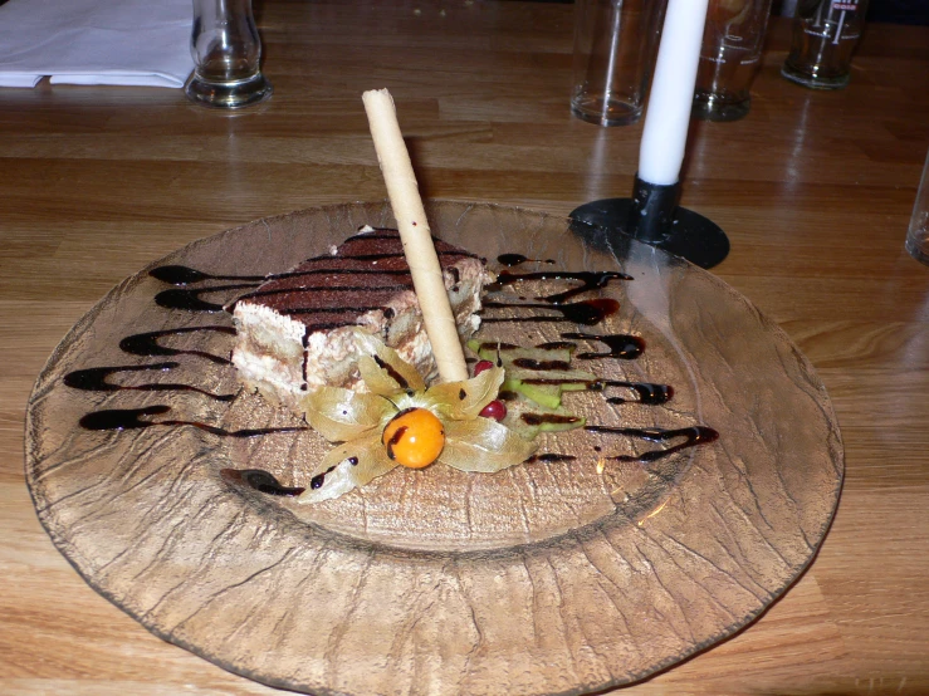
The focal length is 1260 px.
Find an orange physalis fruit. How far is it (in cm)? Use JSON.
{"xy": [414, 437], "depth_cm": 42.3}
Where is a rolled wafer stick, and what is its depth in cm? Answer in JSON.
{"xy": [415, 235], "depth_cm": 45.8}
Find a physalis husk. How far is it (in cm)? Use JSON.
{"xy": [400, 400], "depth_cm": 44.4}
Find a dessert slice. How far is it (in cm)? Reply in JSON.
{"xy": [341, 305], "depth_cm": 45.6}
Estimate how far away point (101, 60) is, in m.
0.69
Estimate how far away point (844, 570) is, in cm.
40.9
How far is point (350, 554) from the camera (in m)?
0.39
